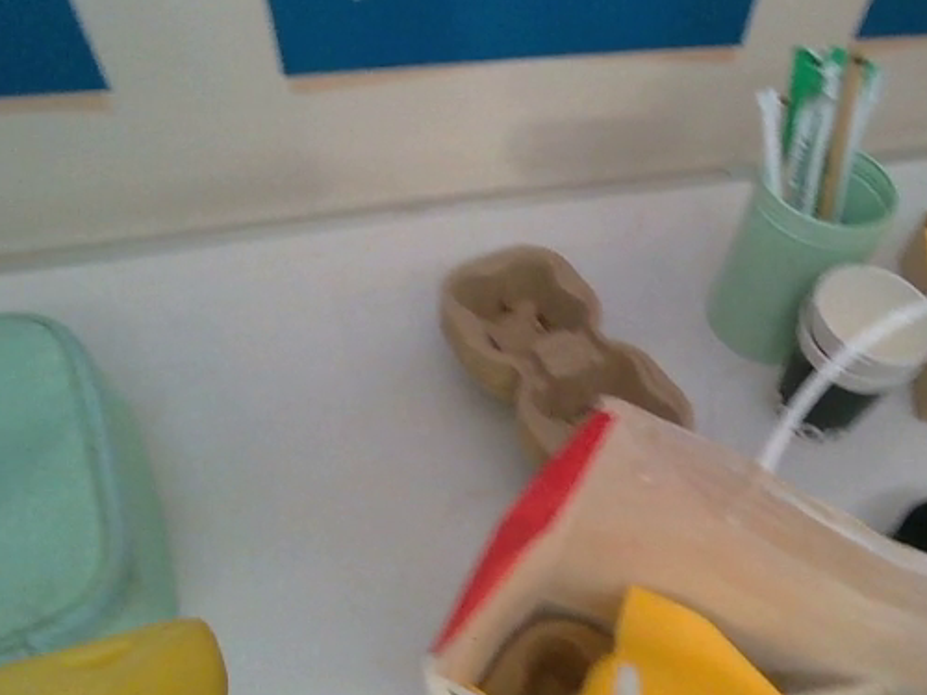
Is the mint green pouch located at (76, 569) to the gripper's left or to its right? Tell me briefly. To grasp the mint green pouch located at (76, 569), the jaws have to slide left.
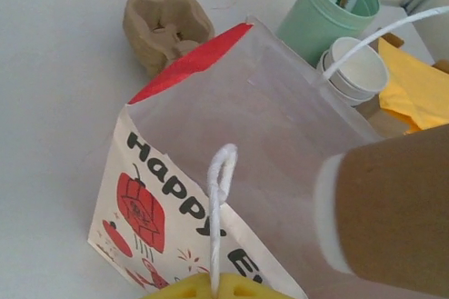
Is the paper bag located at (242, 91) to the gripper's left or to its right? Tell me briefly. To grasp the paper bag located at (242, 91), the jaws have to slide right.
